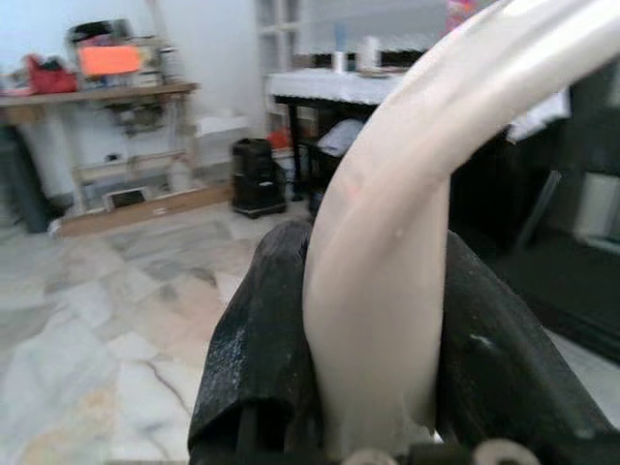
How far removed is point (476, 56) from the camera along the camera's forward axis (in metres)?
0.062

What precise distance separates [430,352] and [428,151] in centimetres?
3.1

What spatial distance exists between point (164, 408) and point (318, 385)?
1122mm

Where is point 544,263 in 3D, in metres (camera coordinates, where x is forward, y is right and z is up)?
(0.883, 0.530, -0.081)

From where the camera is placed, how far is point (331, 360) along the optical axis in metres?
0.059

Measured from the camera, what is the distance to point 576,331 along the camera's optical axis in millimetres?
817

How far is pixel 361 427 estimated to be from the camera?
0.206 feet

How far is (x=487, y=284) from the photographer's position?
6.5 centimetres

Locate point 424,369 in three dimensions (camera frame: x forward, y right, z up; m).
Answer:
(0.060, 0.018, -0.022)

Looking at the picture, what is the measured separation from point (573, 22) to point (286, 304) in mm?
59

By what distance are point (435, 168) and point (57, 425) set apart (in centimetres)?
124.2

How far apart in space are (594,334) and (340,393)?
3.128 ft

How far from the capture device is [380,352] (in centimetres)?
5.8

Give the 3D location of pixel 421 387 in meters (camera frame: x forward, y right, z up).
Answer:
(0.061, 0.017, -0.025)

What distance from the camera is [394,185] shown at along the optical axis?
6.2 centimetres

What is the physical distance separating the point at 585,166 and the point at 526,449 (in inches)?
41.62

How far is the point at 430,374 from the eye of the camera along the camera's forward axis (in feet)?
0.201

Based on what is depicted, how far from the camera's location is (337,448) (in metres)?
0.065
